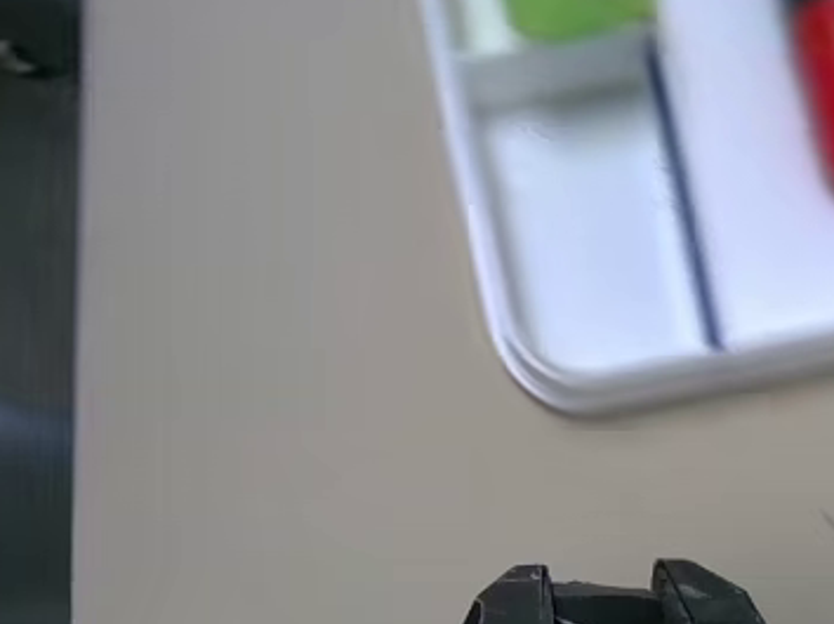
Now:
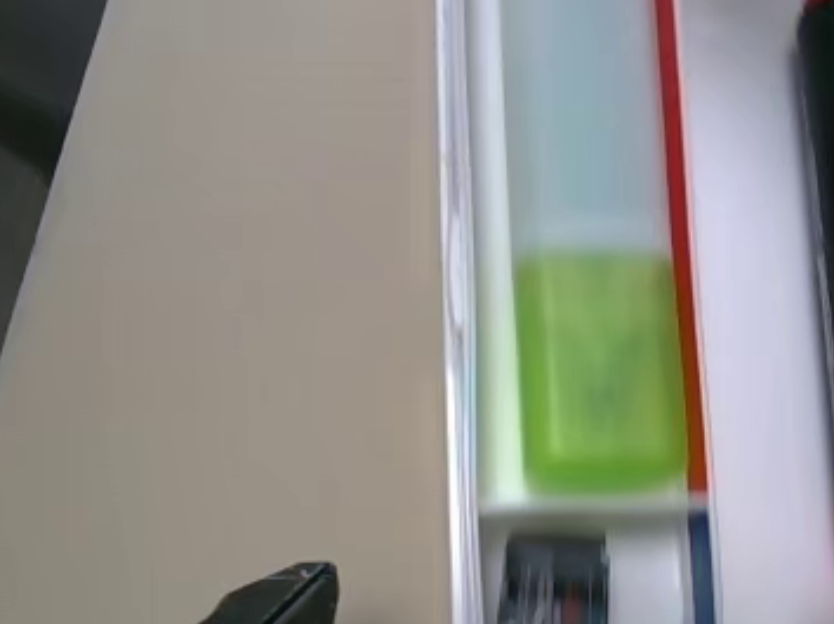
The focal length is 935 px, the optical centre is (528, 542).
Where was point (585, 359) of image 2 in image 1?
out of view
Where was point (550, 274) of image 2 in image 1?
out of view
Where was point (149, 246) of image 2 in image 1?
out of view
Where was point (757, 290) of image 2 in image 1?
out of view
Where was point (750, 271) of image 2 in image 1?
out of view
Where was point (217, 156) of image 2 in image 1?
out of view
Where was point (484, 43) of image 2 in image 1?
out of view
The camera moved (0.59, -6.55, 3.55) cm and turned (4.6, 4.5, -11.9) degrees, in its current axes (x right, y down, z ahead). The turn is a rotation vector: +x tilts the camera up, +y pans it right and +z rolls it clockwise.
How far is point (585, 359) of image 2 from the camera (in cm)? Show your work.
Match in image 1: out of view, so can't triangulate
Depth ≈ 14.5 cm
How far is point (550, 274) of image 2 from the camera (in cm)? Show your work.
Match in image 1: out of view, so can't triangulate
Depth ≈ 15.0 cm
